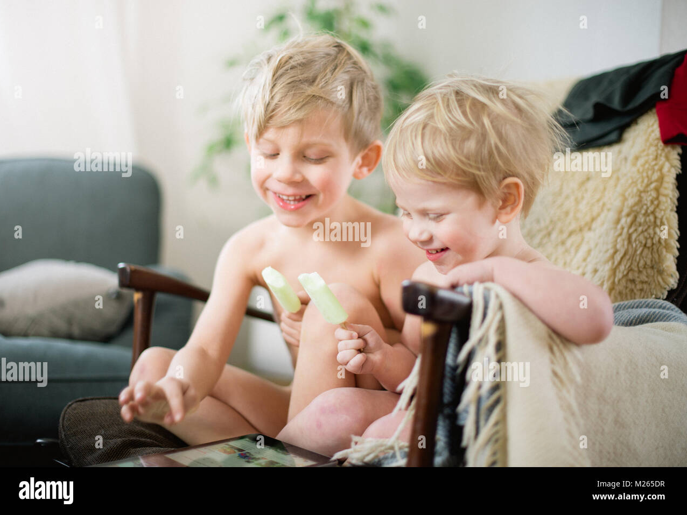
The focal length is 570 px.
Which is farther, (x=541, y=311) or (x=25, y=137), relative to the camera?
(x=25, y=137)

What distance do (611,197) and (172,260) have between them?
1.74 meters

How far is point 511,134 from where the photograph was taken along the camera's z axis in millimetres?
692

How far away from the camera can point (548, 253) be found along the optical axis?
1.05 metres

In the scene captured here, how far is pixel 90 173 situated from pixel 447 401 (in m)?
1.63

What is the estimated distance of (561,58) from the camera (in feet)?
4.52

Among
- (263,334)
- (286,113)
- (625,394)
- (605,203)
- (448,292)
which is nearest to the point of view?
(448,292)

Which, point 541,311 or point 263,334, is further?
point 263,334

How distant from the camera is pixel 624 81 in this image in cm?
97

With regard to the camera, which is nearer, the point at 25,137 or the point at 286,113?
the point at 286,113

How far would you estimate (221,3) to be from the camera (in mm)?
2153

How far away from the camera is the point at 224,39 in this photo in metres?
2.17

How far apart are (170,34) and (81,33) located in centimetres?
31

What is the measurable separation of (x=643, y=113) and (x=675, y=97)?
0.06 m

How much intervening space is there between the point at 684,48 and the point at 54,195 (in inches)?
67.9

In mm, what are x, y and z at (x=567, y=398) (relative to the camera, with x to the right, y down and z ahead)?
(238, 150, 607)

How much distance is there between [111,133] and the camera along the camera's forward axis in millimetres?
2086

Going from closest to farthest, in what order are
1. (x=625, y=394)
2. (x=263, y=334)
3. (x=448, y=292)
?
(x=448, y=292)
(x=625, y=394)
(x=263, y=334)

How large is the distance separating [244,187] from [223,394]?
4.47 ft

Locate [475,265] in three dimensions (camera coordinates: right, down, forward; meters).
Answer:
(0.15, 0.01, 0.64)

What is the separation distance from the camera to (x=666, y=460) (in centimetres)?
69

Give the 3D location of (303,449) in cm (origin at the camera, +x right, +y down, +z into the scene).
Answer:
(-5, 25, 75)

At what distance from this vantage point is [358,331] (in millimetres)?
754
